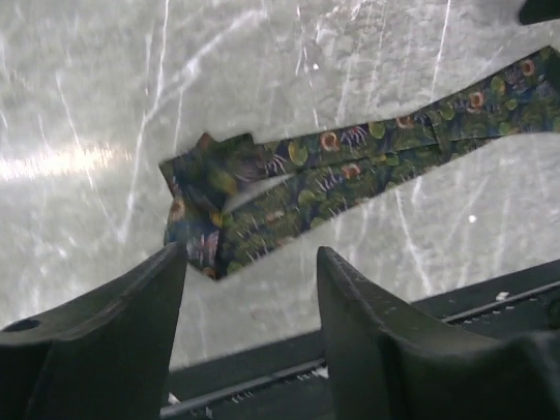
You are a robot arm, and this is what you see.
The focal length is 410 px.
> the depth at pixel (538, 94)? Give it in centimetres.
~49.1 centimetres
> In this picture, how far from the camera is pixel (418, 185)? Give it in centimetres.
~43.9 centimetres
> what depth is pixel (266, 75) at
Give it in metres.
~0.383 metres
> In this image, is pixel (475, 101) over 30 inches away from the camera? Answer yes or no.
no
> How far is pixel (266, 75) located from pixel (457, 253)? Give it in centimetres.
~28.4 centimetres
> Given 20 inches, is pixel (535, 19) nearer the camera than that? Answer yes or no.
yes
